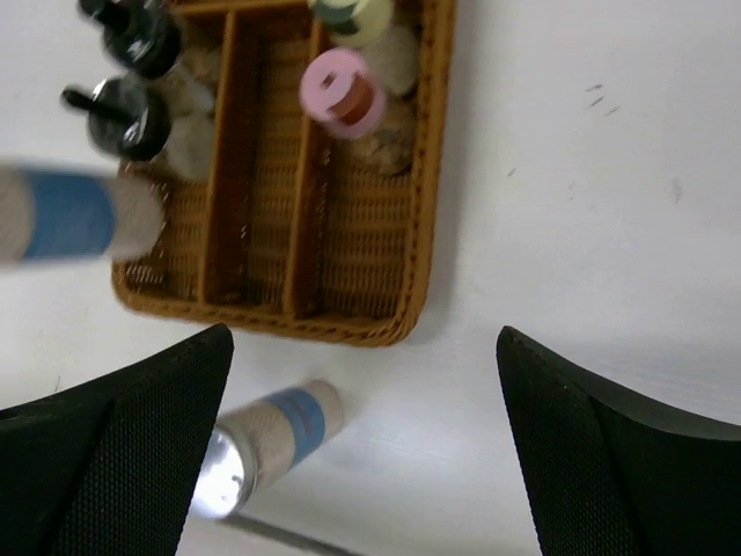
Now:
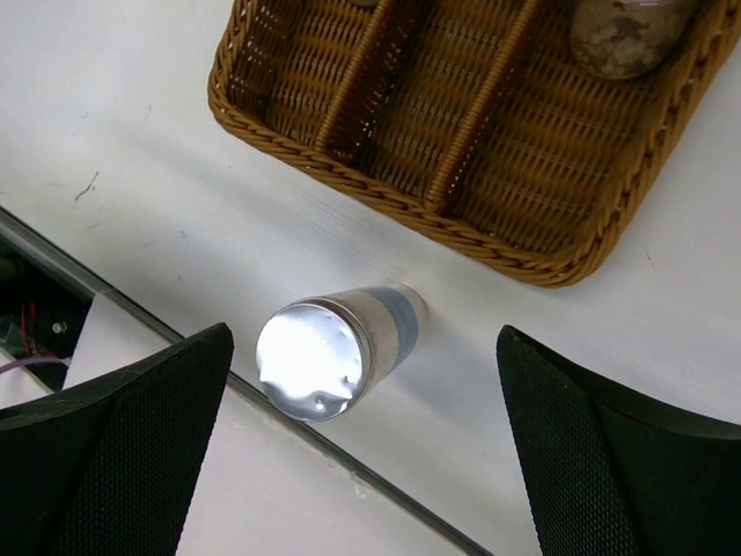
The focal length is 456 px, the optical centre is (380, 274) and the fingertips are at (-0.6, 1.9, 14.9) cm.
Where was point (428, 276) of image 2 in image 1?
[326, 365]
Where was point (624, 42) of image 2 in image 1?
[385, 148]
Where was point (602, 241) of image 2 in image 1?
[411, 297]
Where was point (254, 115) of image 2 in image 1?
[157, 290]
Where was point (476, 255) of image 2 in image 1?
[336, 339]
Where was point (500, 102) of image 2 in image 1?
[327, 216]
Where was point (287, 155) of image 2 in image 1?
[182, 316]
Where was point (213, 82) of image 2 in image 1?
[115, 281]
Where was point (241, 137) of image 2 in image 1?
[147, 314]
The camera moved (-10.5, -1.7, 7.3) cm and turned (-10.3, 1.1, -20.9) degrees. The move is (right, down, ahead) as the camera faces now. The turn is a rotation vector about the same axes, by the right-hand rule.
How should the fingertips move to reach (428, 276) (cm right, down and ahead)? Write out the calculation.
In image 1: (326, 365)
Lens distortion: small
Corrected for the turn = (326, 365) rotated by (10.3, -1.1, 20.9) degrees = (304, 257)
Parallax in x = 304 - 428 = -124 px
Pixels from centre = 304 - 380 = -76 px
Depth = (focal length × move right - pixels from centre × move ahead) / parallax = (456 × (-10.5) - (-76) × 7.3) / (-124) = (-4788 - (-554.8)) / (-124) = -4233.2 / (-124) = 34.1 cm
Right of the camera = (x - centre x) × depth / focal length = (428 - 380) × 34.1 / 456 = 3.6 cm
Down from the camera = (y - centre y) × depth / focal length = (276 - 274) × 34.1 / 456 = 0.1 cm
From the fingertips = (right, down, depth) - fingertips = (3.6, 0.1, 34.1) - (-0.6, 1.9, 14.9) = (4.2, -1.8, 19.2) cm
Is that point where the fingertips would close? no
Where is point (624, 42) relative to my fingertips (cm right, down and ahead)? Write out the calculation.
In image 1: (385, 148)
Lens distortion: small
Corrected for the turn = (385, 148) rotated by (10.3, -1.1, 20.9) degrees = (440, 66)
Parallax in x = 440 - 624 = -184 px
Pixels from centre = 440 - 380 = 60 px
Depth = (focal length × move right - pixels from centre × move ahead) / parallax = (456 × (-10.5) - 60 × 7.3) / (-184) = (-4788 - 438) / (-184) = -5226 / (-184) = 28.4 cm
Right of the camera ≈ 15.4 cm
Down from the camera ≈ -14.7 cm
From the fingertips = (right, down, depth) - fingertips = (15.4, -14.7, 28.4) - (-0.6, 1.9, 14.9) = (16.0, -16.6, 13.5) cm
Is that point where the fingertips would close? no
